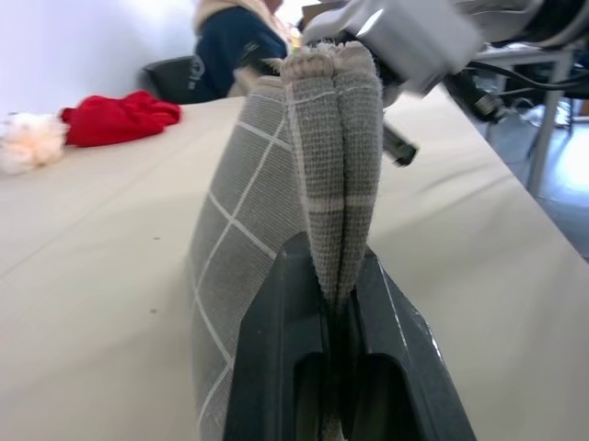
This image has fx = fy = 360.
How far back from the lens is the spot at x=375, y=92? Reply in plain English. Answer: In this image, the depth of the spot at x=375, y=92 is roughly 68 mm.
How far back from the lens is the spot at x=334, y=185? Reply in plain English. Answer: In this image, the depth of the spot at x=334, y=185 is roughly 64 mm.
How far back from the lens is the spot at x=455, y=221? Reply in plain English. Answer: In this image, the depth of the spot at x=455, y=221 is roughly 283 mm.
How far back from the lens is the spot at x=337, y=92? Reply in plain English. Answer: In this image, the depth of the spot at x=337, y=92 is roughly 66 mm.
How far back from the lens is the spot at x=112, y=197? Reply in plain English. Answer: In this image, the depth of the spot at x=112, y=197 is roughly 411 mm.
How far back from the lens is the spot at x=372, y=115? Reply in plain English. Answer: In this image, the depth of the spot at x=372, y=115 is roughly 66 mm.
